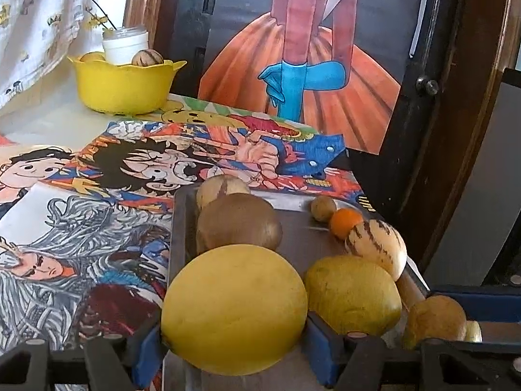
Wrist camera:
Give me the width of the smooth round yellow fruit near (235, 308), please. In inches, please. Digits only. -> 2.1
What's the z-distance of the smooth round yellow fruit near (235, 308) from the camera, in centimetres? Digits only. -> 11.9
